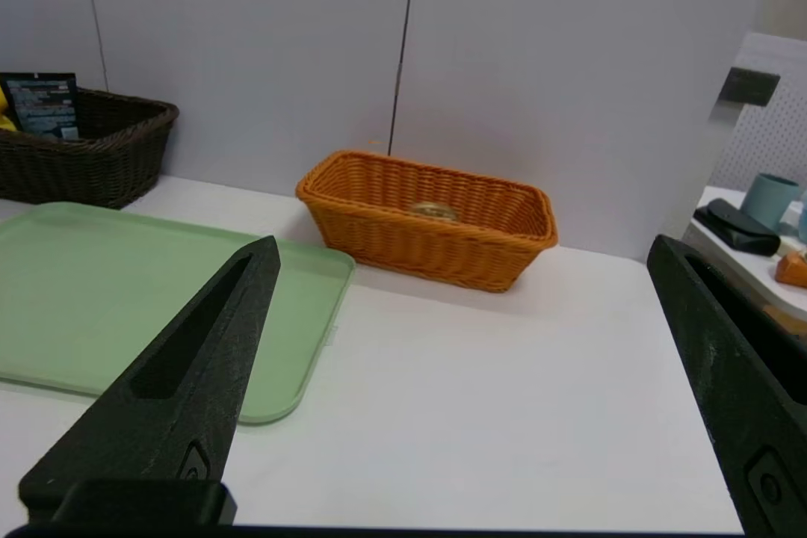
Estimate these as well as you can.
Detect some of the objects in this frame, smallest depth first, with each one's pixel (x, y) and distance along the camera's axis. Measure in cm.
- orange wicker basket: [506, 195]; 66.0 cm
- gray cup: [769, 196]; 88.2 cm

